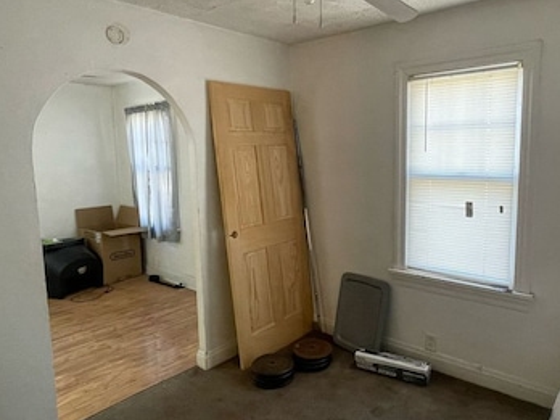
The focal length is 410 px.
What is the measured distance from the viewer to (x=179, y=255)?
5128mm

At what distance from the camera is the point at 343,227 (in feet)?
10.8

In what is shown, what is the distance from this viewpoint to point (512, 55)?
2278 millimetres

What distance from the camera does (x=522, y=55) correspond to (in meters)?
2.25

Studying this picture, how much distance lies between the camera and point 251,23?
2.87m

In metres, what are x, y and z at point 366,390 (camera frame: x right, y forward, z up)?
(0.59, 2.71, -1.19)

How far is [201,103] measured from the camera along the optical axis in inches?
116

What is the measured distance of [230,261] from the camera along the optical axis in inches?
119

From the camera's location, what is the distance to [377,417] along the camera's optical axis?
96.0 inches

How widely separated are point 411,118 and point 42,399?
2.80 meters

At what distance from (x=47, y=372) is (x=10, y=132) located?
129 cm

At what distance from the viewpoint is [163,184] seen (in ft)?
16.8

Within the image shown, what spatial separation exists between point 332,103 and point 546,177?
1.61 meters

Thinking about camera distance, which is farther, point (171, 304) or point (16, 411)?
point (171, 304)

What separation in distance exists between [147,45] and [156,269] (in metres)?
3.42

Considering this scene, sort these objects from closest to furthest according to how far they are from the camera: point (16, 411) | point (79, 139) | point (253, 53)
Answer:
1. point (16, 411)
2. point (253, 53)
3. point (79, 139)

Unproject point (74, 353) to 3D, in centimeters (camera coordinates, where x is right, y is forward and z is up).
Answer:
(-162, 351, -114)

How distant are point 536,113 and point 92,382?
338 centimetres

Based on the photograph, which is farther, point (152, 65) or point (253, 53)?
point (253, 53)

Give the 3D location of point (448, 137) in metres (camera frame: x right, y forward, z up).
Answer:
(1.14, 2.67, 0.49)

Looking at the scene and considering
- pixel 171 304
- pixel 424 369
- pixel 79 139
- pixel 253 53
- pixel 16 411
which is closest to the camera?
pixel 16 411

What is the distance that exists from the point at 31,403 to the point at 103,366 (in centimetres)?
96
